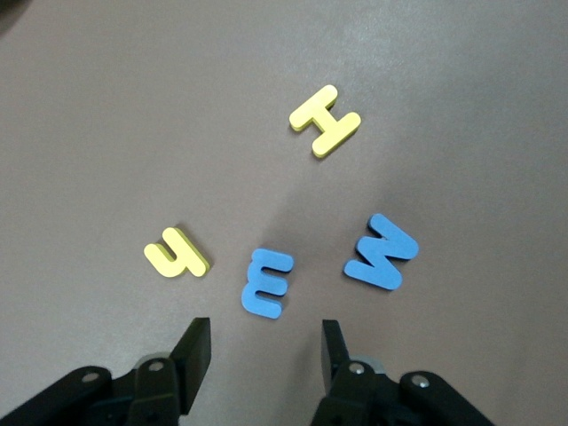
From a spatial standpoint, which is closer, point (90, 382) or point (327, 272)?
point (90, 382)

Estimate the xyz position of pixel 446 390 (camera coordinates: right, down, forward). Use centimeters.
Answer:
(4.8, 5.2, 10.2)

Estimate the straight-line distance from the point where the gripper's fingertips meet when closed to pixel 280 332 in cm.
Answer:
3.7

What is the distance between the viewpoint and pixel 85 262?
20.7 centimetres

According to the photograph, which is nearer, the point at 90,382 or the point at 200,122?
the point at 90,382

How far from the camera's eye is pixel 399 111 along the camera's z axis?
0.651 feet

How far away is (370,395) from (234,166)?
0.142 m

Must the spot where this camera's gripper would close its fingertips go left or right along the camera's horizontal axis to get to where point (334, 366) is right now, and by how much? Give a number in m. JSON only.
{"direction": "right", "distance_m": 0.027}

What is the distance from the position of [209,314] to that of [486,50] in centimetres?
22.2

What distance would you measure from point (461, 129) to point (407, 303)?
10.5 cm

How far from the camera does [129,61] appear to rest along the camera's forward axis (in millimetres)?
208

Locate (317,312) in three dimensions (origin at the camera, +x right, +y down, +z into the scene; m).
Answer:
(0.018, 0.056, 0.199)

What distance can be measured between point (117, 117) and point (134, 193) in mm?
48

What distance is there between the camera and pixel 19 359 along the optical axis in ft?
0.683

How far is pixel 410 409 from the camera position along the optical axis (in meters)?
0.101

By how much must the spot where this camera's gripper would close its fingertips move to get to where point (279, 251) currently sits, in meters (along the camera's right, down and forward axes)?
(0.006, -0.042, 0.036)

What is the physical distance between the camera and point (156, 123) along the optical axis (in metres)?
0.206

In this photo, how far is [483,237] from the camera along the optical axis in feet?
0.638

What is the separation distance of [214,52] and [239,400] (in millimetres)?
207

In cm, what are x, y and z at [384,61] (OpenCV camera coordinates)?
(5.7, -9.0, 19.9)

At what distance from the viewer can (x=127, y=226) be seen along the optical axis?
0.206 m

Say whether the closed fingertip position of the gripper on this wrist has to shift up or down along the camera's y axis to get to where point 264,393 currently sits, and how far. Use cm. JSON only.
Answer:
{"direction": "down", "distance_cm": 4.1}

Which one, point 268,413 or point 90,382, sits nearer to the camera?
point 90,382

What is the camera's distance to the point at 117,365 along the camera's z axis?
205 mm

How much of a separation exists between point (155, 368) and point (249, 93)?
154 millimetres
